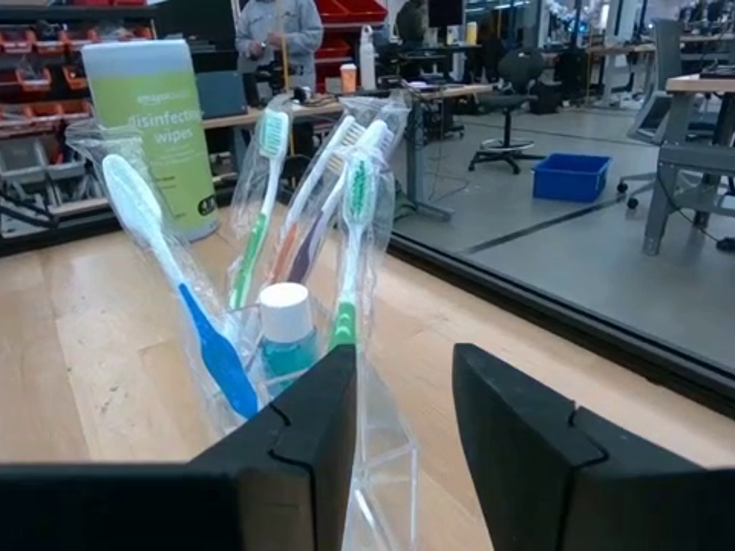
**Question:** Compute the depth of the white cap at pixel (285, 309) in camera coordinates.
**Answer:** 21.5 cm

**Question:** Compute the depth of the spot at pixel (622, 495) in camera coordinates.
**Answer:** 5.0 cm

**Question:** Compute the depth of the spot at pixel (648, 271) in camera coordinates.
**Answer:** 228.0 cm

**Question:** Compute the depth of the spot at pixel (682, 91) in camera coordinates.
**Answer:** 220.1 cm

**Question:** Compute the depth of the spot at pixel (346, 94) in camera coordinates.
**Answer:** 266.7 cm

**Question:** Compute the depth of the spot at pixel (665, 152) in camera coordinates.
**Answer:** 231.5 cm

